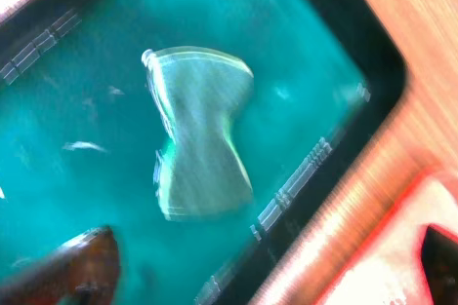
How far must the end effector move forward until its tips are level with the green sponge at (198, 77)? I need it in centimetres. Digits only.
9.6
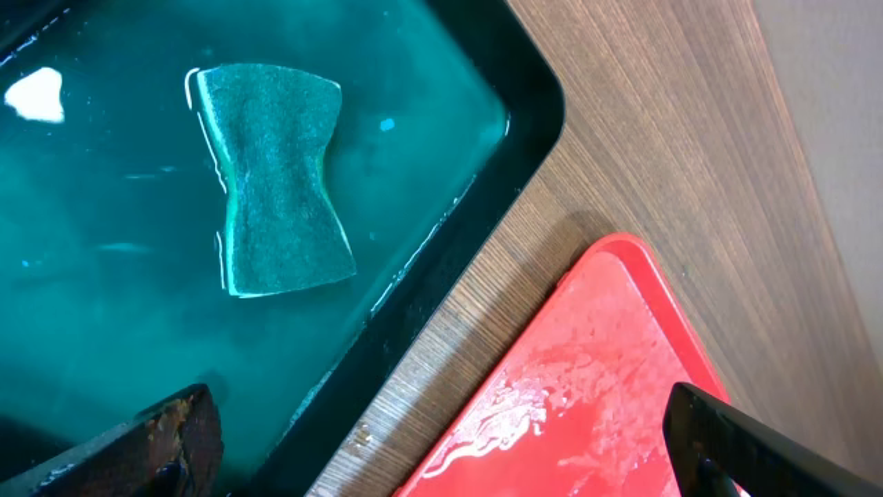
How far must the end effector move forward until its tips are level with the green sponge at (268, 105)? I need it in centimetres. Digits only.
10.7
